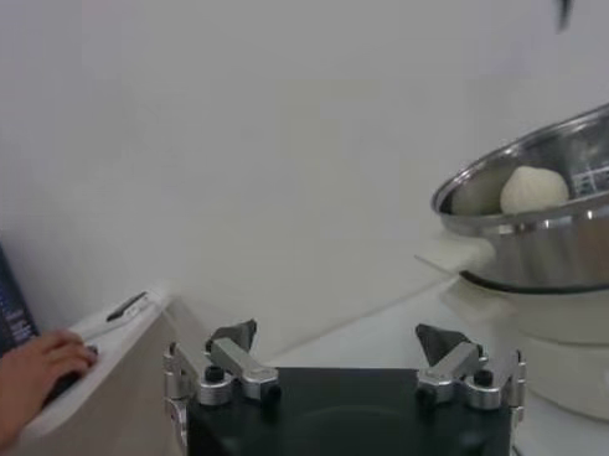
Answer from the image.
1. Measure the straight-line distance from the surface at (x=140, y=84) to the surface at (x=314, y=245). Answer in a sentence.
The segment joining the surface at (x=140, y=84) and the surface at (x=314, y=245) has a length of 40.0 centimeters.
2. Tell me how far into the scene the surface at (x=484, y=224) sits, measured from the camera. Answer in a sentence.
The distance from the camera to the surface at (x=484, y=224) is 34.4 centimeters.
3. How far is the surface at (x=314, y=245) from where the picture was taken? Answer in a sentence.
The surface at (x=314, y=245) is at a depth of 73.5 centimeters.
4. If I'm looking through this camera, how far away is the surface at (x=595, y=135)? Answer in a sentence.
The surface at (x=595, y=135) sits 46.4 centimeters from the camera.
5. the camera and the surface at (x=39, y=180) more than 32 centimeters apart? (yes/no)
yes
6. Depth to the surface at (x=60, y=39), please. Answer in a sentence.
Seen from the camera, the surface at (x=60, y=39) lies at a depth of 68.1 centimeters.
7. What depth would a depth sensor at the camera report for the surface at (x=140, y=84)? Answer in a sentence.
The estimated depth of the surface at (x=140, y=84) from the camera is 69.0 centimeters.
